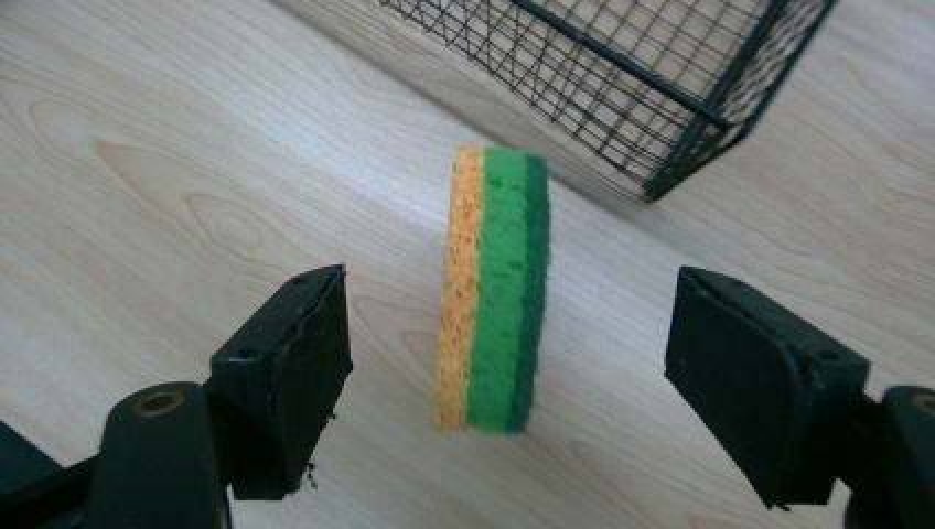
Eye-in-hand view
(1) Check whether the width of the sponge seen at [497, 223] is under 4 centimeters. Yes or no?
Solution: yes
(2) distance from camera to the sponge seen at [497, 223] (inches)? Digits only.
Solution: 4.9
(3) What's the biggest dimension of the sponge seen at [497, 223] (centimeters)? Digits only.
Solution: 7.5
